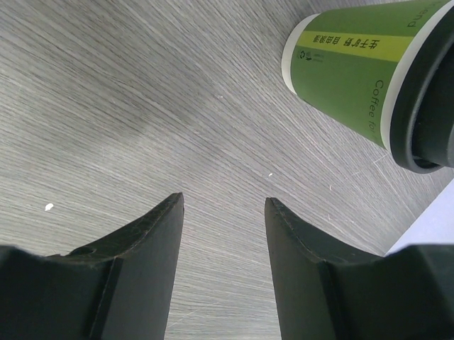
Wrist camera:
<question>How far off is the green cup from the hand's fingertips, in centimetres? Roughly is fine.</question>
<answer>About 10 cm.</answer>
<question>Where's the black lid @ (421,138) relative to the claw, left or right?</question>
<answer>Right.</answer>
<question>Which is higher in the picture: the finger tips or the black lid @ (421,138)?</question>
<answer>The black lid @ (421,138).</answer>
